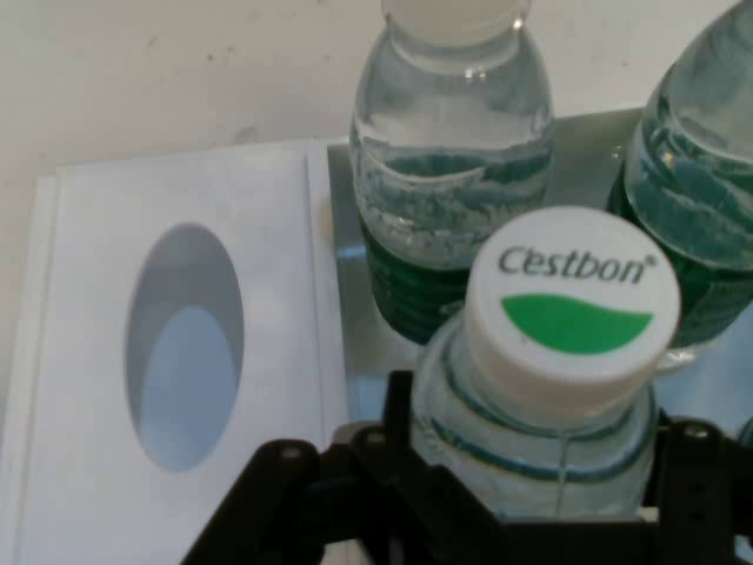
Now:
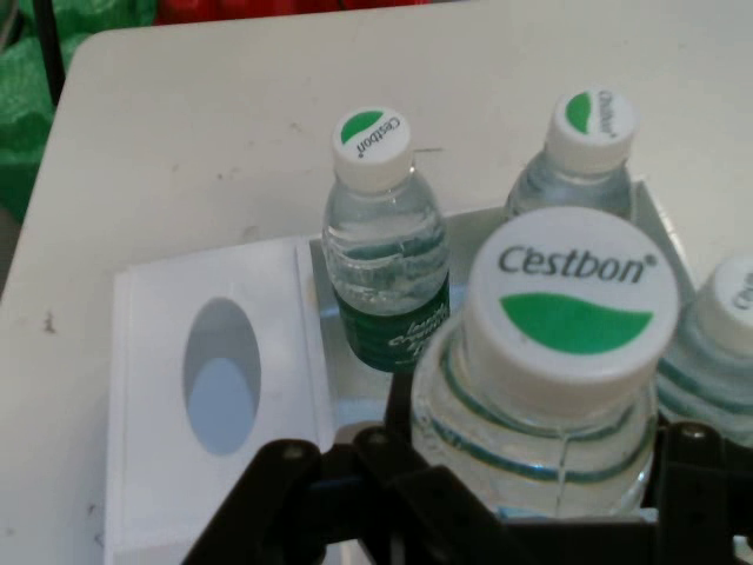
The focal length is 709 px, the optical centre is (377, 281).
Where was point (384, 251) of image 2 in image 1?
[451, 165]
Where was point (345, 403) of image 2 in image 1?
[364, 382]
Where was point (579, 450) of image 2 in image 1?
moved
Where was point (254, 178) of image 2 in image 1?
[256, 63]
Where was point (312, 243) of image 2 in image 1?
[332, 148]
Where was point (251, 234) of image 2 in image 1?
[247, 138]
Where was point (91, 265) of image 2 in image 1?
[33, 167]
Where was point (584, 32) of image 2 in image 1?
out of view
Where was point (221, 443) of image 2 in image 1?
[191, 424]
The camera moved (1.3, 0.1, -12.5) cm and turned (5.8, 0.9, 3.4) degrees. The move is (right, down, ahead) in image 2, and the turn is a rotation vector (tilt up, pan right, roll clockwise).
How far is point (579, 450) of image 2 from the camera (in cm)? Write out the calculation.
In image 1: it moved, so can't triangulate
Depth by eye ~ 13.0 cm
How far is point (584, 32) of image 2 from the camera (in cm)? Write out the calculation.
In image 1: out of view, so can't triangulate
Depth by eye ~ 58.8 cm
